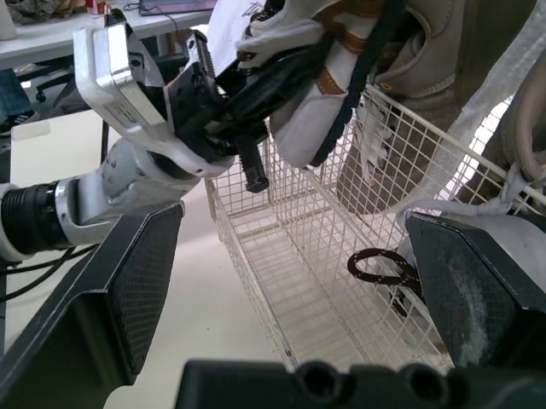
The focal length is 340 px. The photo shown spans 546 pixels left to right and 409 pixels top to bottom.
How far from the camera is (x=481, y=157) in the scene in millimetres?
163

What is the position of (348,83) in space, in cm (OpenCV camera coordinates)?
(3.8, -5.9, 16.7)

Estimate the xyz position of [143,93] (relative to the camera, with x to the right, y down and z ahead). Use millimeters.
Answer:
(-59, -50, 152)

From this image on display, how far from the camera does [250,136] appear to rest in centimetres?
20.6

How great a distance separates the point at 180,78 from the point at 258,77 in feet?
0.17

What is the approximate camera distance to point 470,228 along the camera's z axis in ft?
0.26

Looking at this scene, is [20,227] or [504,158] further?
[20,227]

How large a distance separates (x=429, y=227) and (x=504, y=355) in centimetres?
3.6

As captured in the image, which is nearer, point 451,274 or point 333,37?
point 451,274

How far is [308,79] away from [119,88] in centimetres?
9.0

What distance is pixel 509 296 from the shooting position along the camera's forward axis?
6.1 centimetres

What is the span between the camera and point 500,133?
0.506 feet

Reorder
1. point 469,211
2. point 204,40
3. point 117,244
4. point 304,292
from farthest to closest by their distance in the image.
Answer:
point 304,292 > point 204,40 > point 469,211 > point 117,244

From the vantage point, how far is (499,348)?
0.207 feet

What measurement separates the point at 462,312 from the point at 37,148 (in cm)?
66.0

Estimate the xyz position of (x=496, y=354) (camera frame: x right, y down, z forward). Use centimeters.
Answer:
(4.4, 3.0, 6.4)

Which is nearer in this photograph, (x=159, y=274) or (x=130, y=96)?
(x=159, y=274)

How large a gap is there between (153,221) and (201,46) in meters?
0.17

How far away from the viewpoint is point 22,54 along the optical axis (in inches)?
35.09

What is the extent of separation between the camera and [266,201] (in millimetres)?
405

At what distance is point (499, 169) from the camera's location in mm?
154

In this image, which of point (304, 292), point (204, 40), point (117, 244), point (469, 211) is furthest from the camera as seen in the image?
point (304, 292)

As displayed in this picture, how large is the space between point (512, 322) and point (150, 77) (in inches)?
7.00
